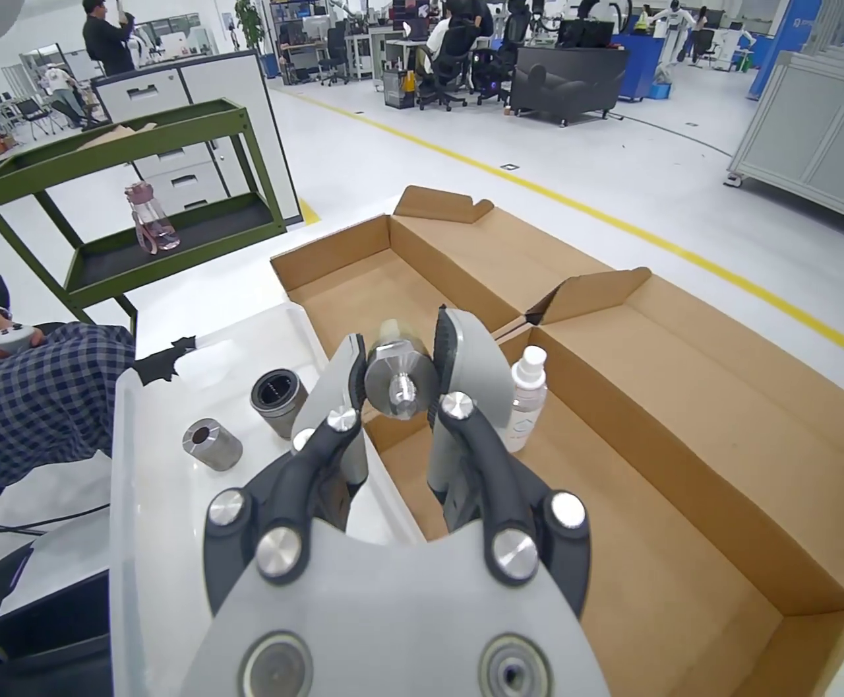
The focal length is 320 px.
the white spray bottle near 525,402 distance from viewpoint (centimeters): 24.7
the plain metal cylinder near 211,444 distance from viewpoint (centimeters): 30.3
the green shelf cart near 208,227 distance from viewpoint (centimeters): 109.2
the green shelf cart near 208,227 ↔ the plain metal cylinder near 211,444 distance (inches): 41.7
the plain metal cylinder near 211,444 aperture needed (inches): 1.5
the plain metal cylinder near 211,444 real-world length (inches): 2.4
